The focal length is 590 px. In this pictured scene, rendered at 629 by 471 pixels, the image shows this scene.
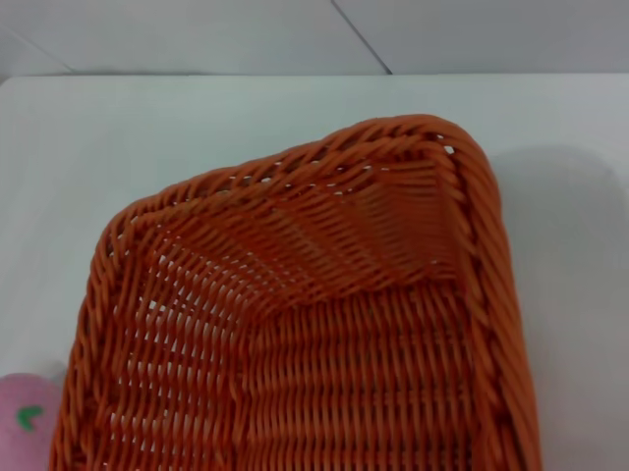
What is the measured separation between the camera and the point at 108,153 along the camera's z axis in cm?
48.7

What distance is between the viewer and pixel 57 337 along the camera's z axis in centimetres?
43.5

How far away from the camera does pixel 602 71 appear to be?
27.6 centimetres

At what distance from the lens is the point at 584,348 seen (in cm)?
24.2

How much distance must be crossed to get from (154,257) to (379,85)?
16.6cm

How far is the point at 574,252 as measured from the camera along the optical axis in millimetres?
258

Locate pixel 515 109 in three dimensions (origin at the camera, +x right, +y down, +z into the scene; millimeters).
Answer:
(97, -64, 298)

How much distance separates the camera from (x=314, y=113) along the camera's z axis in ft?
1.22

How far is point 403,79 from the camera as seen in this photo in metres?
0.34

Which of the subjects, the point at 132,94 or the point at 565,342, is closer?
the point at 565,342

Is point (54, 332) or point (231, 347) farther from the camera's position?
point (54, 332)

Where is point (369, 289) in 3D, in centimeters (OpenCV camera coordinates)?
(2.3, 2.6, 29.1)

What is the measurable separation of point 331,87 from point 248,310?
0.493 ft

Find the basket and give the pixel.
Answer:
[324, 325]

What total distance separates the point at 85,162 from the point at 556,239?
0.39 m

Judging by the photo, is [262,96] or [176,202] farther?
[262,96]

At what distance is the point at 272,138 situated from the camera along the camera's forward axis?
0.38 metres

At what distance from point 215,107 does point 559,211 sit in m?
0.26
